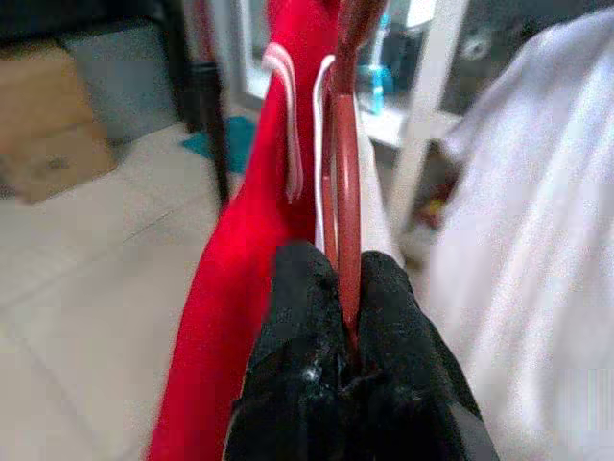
The spot at (483,339): more than 14 centimetres from the lens or not? Reply YES or NO. YES.
Please tell me the depth of the spot at (284,163) as seen from the camera. Around 20.1 centimetres.
Compare the spot at (318,260) with the spot at (506,287): which one is closer to the camera? The spot at (318,260).
